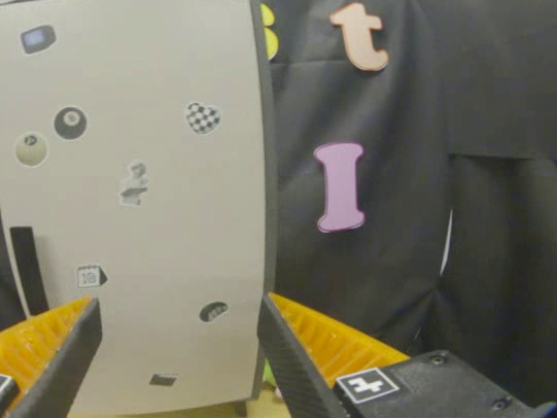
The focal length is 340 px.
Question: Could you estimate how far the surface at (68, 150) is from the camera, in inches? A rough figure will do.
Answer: 13 inches.

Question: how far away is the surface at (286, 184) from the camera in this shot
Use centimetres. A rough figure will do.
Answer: 103 centimetres.

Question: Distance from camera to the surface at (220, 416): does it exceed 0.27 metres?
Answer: Yes.

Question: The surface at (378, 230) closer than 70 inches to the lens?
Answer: Yes.

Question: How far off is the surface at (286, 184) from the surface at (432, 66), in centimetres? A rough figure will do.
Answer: 73 centimetres.

